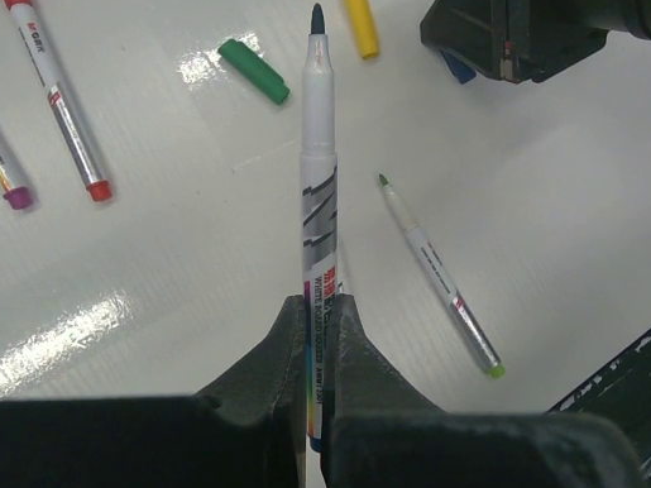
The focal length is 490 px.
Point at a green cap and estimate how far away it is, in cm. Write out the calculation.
Position in the image: (258, 72)
Edge pixels: (225, 42), (286, 97)
Apparent span = sqrt((286 - 225)^2 + (97 - 42)^2) = 82 px
Physical span ≈ 4.2 cm
Distance from the camera = focal length * physical span / apparent span = 490 * 4.2 / 82 = 25.1 cm
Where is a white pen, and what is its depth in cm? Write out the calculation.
Position in the image: (483, 350)
Edge pixels: (379, 175), (499, 377)
Apparent span = sqrt((499 - 379)^2 + (377 - 175)^2) = 235 px
Physical span ≈ 13.5 cm
Distance from the camera = focal length * physical span / apparent span = 490 * 13.5 / 235 = 28.1 cm
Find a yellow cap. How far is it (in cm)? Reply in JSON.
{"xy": [357, 0], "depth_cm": 27.6}
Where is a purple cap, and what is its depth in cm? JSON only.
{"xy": [19, 196], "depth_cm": 22.7}
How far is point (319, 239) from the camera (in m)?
0.127
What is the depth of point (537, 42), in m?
0.204
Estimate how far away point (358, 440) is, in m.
0.038
